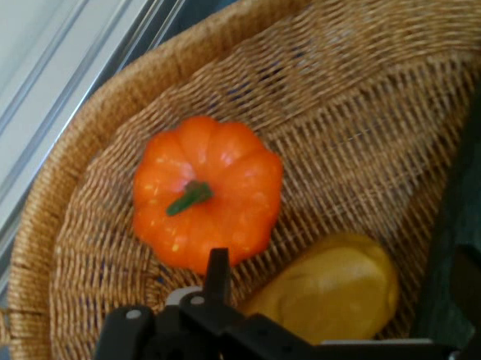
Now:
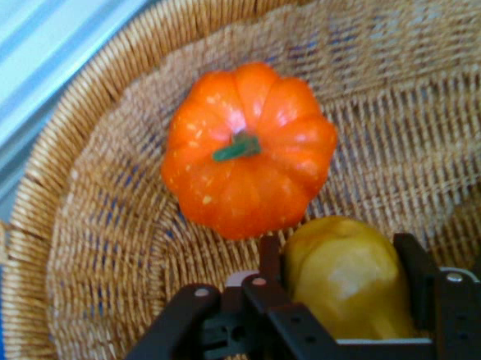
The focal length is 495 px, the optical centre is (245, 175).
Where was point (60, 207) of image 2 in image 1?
[51, 282]
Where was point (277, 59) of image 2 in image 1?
[218, 104]
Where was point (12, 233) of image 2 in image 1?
[10, 315]
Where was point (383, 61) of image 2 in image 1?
[314, 83]
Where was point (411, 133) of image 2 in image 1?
[354, 140]
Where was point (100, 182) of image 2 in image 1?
[85, 249]
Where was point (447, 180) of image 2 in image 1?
[397, 175]
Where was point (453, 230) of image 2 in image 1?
[413, 220]
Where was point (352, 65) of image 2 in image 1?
[287, 93]
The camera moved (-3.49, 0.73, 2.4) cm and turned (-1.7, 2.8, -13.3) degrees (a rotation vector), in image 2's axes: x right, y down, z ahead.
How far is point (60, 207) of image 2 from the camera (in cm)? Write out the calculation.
In image 1: (51, 282)
Lens distortion: small
Corrected for the turn = (51, 282) rotated by (1.7, -2.8, 13.3) degrees = (5, 218)
Parallax in x = 5 - 60 = -55 px
Pixels from centre = 5 - 245 = -240 px
Depth = (focal length × move right - pixels from centre × move ahead) / parallax = (495 × (-3.49) - (-240) × 2.4) / (-55) = (-1727.55 - (-576)) / (-55) = -1151.55 / (-55) = 20.9 cm
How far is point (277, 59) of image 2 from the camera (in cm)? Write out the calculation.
In image 1: (218, 104)
Lens distortion: small
Corrected for the turn = (218, 104) rotated by (1.7, -2.8, 13.3) degrees = (213, 82)
Parallax in x = 213 - 277 = -64 px
Pixels from centre = 213 - 245 = -32 px
Depth = (focal length × move right - pixels from centre × move ahead) / parallax = (495 × (-3.49) - (-32) × 2.4) / (-64) = (-1727.55 - (-76.8)) / (-64) = -1650.75 / (-64) = 25.8 cm
